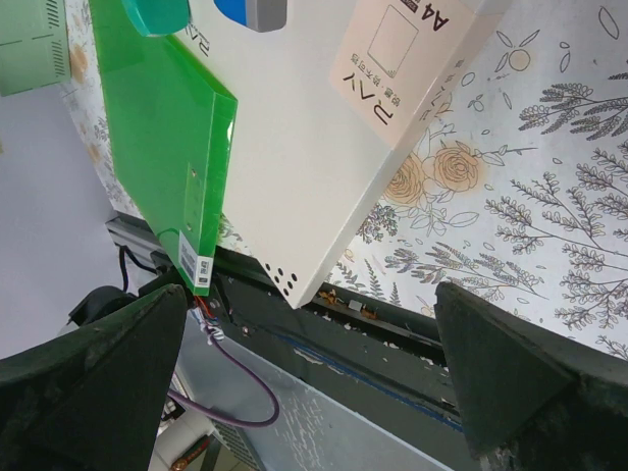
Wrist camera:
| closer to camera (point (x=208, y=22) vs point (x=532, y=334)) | Point (x=532, y=334) |
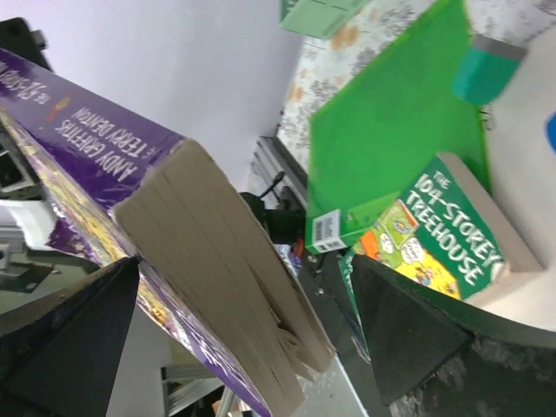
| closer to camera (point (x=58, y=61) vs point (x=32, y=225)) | Point (x=32, y=225) |
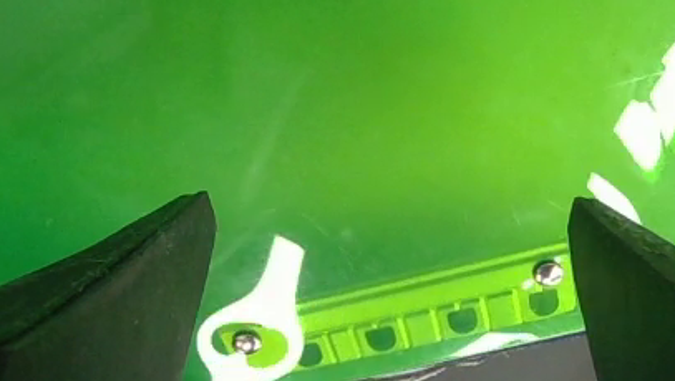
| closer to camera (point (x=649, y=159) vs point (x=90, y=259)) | Point (x=90, y=259) |
